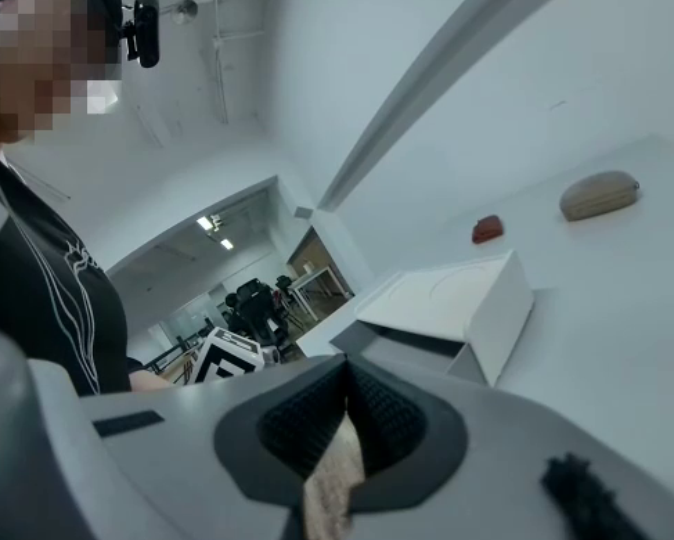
Q: Does the point at 388,418 appear closer to the camera than the point at 314,346 in this picture? Write 1 for yes and 0 for no.
A: 1
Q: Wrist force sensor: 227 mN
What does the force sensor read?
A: The wrist force sensor reads 227 mN.
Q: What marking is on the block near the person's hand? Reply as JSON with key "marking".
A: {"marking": "black and white blocky marker pattern"}
Q: is the point at 496,339 nearer to camera compared to the point at 514,202
Write 1 for yes and 0 for no.
A: 1
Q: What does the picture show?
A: A tilted view past a gripper shows a white surface with a pale open box and two small items, a person in a dark top on the left, and an office behind.
Q: Say the depth of the point at 382,175. (in inches)
A: 51.4in
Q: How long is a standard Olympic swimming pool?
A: 50 metres
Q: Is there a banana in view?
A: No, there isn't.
Q: How far off is the box @ 458,299 from whoever took this picture, in inches?
A: 8.3in
